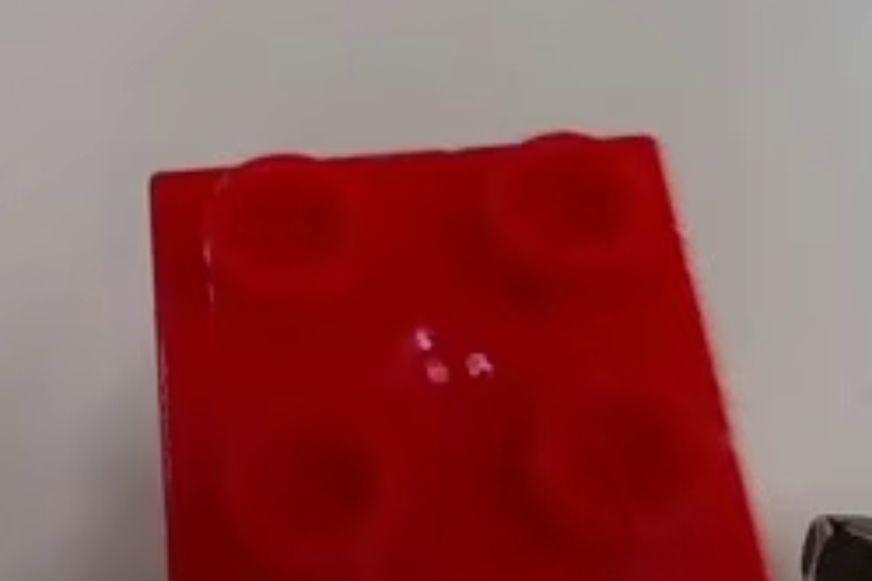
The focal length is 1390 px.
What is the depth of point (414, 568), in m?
0.075
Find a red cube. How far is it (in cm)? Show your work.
Position in the image: (467, 547)
Edges: (165, 489), (731, 447)
Apparent size = √((731 - 165)² + (489 - 447)²) = 568 px
Actual size ≈ 3.1 cm
Depth = focal length × actual size / apparent size = 1390 × 3.1 / 568 = 7.6 cm
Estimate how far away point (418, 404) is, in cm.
7.9
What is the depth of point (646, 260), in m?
0.082
